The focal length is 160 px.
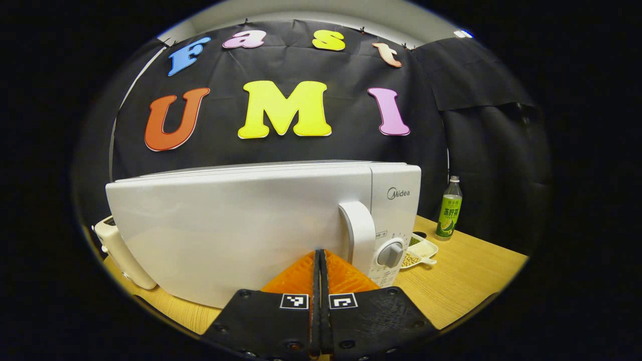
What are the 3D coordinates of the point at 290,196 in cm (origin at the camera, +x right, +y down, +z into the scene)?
(-2.2, 1.2, 12.4)

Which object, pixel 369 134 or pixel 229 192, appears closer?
pixel 229 192

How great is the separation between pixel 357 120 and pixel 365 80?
0.909ft

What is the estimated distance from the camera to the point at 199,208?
10.4 cm

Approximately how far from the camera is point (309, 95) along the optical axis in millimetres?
545

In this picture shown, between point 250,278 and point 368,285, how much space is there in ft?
0.37

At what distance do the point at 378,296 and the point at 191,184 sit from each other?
0.16 m

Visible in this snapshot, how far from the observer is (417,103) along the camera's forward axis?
65.9 cm

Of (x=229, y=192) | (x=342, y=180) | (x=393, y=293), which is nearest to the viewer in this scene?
(x=393, y=293)

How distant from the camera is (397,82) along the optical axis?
63.6 centimetres

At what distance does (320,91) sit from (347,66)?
261 mm

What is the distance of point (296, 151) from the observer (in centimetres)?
55.3

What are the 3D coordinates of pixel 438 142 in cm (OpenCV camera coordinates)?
(67.3, -26.0, 69.0)

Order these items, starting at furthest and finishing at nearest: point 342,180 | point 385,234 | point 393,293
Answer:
1. point 385,234
2. point 342,180
3. point 393,293

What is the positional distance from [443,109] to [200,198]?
3.651ft

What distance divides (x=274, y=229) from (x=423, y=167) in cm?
80.8

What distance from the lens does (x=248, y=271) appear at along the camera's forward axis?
0.397 feet

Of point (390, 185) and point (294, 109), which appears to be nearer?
point (390, 185)

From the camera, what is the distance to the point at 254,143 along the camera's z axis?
51.4 centimetres

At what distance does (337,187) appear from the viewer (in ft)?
0.44

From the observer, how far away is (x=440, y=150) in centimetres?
69.6

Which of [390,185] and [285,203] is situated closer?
[285,203]

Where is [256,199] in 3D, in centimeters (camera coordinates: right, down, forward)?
(-4.8, 1.5, 11.7)
